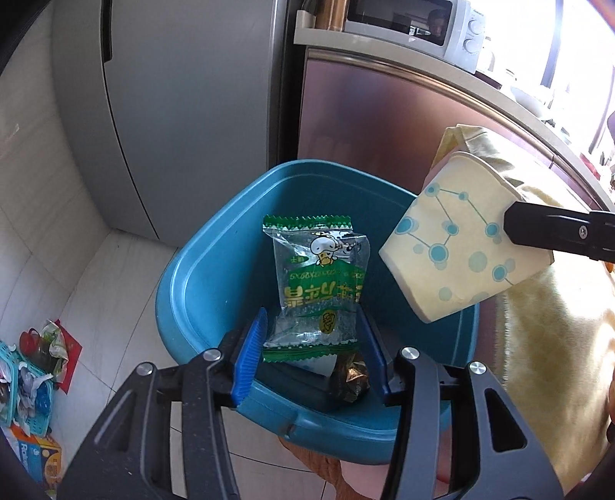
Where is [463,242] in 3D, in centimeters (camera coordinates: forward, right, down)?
(10.0, 7.7, -0.3)

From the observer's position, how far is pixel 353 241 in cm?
11.5

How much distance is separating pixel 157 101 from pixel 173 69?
10.2cm

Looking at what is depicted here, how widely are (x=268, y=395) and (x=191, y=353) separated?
1.58 inches

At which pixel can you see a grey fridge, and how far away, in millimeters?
(185,95), 394 millimeters

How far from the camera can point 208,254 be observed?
148mm

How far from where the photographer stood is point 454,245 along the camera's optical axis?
10.2 centimetres

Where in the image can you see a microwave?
[407,23]

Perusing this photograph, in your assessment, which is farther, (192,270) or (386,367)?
(192,270)

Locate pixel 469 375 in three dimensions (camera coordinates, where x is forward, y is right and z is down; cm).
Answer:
(5.7, 5.4, 4.3)

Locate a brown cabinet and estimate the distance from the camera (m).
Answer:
(369, 119), 0.475 m

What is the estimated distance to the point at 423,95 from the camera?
1.287 feet

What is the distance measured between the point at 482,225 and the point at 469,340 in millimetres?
71

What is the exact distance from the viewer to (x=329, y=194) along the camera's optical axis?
21.8 cm

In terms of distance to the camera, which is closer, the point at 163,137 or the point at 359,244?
the point at 359,244

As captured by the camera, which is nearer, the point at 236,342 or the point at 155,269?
the point at 236,342

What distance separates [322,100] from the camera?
0.462 meters

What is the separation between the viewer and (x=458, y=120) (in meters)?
0.407

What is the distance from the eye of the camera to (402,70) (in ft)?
1.192

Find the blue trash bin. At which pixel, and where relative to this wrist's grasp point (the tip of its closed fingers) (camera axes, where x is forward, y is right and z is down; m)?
(215, 245), offset (0.022, -0.064, -0.037)

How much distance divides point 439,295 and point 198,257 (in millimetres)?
141
